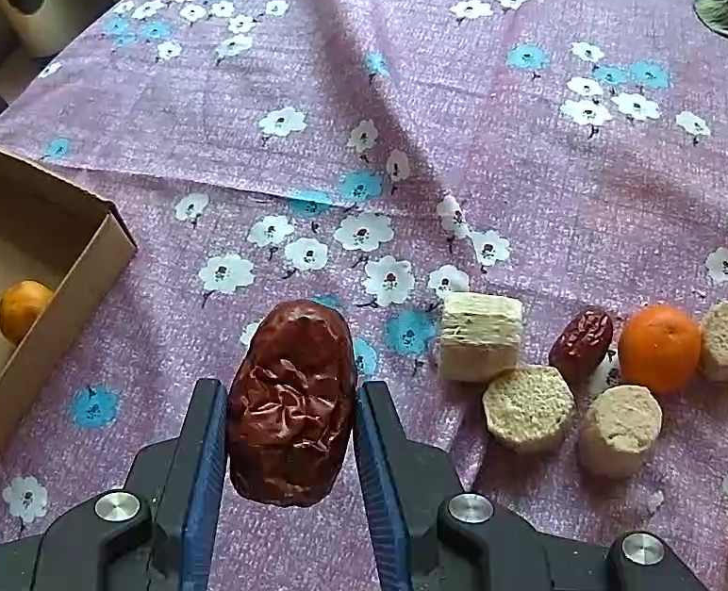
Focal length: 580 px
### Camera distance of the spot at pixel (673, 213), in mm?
The spot at pixel (673, 213) sits about 247 millimetres away.

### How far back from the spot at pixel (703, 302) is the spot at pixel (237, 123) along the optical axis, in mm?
Approximately 92 millimetres.

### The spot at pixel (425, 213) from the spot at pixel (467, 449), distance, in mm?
Roughly 108 millimetres.

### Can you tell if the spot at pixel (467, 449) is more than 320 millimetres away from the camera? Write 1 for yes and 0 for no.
0

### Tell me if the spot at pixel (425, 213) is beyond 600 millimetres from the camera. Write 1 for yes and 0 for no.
0

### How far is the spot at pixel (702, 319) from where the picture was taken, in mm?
It's about 224 millimetres away.

